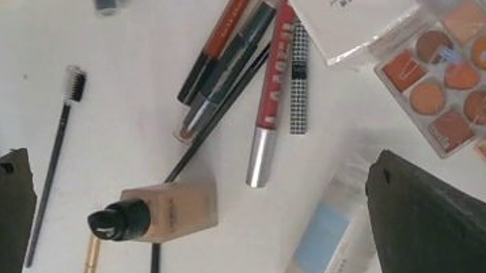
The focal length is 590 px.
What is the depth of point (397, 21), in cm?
29.7
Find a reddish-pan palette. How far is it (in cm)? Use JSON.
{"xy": [463, 75], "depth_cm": 31.5}
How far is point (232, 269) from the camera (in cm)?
39.5
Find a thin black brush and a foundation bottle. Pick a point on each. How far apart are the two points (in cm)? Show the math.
Thin black brush: at (76, 78), depth ≈ 47.4 cm
Foundation bottle: at (167, 211), depth ≈ 35.6 cm
Gap across the image ≈ 11.7 cm
Depth gap = 47.4 − 35.6 = 11.8 cm
Straight-line distance = √(gap across the image² + depth gap²) = √(11.7² + 11.8²) = 16.6 cm
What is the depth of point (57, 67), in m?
0.491
